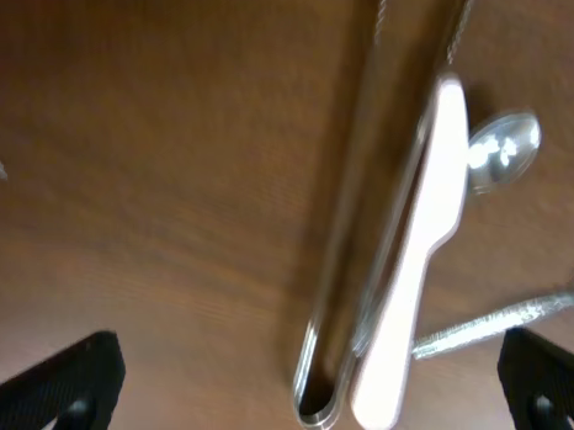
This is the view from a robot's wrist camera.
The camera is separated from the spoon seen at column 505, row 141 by eighteen centimetres.
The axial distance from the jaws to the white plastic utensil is eleven centimetres.
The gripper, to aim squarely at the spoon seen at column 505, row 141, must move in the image up.
